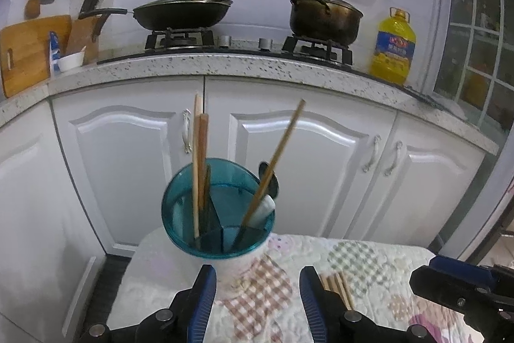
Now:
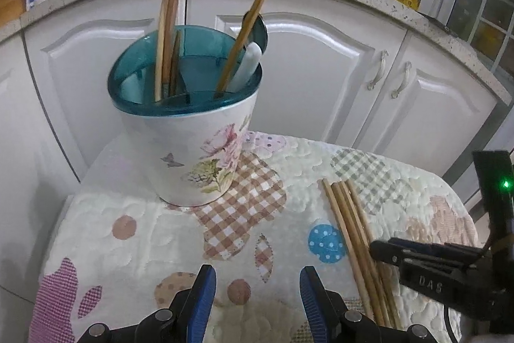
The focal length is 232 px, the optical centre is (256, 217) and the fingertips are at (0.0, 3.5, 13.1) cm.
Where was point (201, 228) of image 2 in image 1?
[231, 317]
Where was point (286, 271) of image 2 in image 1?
out of view
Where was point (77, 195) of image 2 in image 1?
[125, 283]
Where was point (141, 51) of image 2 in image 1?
[181, 182]
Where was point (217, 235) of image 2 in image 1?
[243, 322]
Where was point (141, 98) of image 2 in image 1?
[182, 226]
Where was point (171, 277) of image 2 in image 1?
out of view
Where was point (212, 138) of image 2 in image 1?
[242, 267]
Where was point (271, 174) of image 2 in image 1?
[281, 273]
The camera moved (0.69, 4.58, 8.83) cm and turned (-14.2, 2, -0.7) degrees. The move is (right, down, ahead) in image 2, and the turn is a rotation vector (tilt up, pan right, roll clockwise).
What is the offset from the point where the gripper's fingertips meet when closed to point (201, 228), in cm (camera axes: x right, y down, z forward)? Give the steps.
Same point in image 1: (231, 317)
Lens distortion: too large to triangulate
Depth ≈ 20.9 cm
Right of the camera = (x − centre x) × depth / focal length = (201 − 256) × 20.9 / 232 = -5.0 cm
Down from the camera = (y − centre y) × depth / focal length = (228 − 217) × 20.9 / 232 = 1.0 cm
Offset = (right, down, depth) − fingertips = (-5.0, 1.0, 20.9) − (0.0, 3.5, 13.1) = (-5.0, -2.5, 7.8) cm
Between the fingers? no
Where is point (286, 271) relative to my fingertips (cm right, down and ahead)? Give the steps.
Same point in image 1: out of view, so can't triangulate
Depth ≈ 19.6 cm
Right of the camera ≈ 2.6 cm
Down from the camera ≈ 4.7 cm
Offset = (right, down, depth) − fingertips = (2.6, 4.7, 19.6) − (0.0, 3.5, 13.1) = (2.6, 1.2, 6.5) cm
Between the fingers? no
